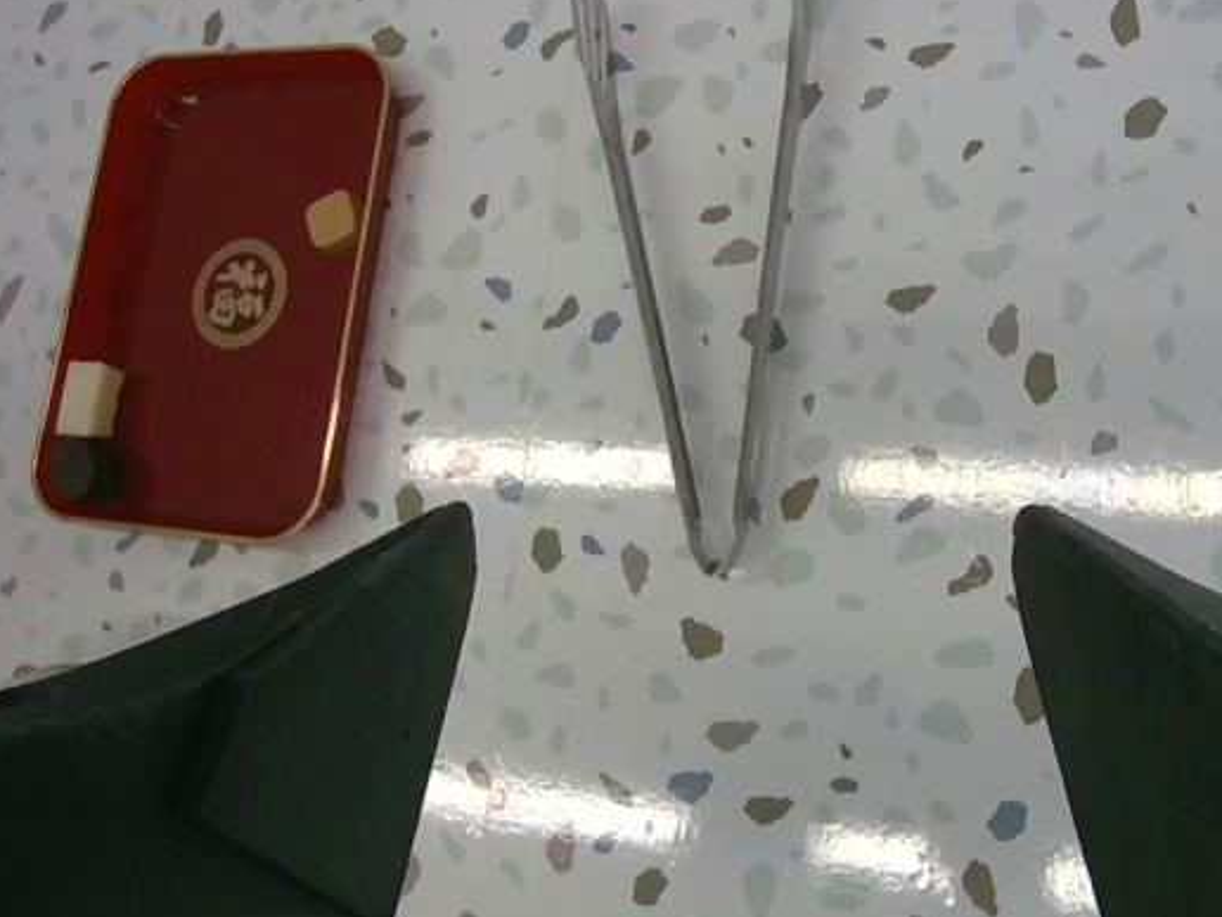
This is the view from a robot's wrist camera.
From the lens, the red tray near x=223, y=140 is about 477 mm away.
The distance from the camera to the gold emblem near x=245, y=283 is 456 mm.
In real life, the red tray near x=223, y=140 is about 240 mm long.
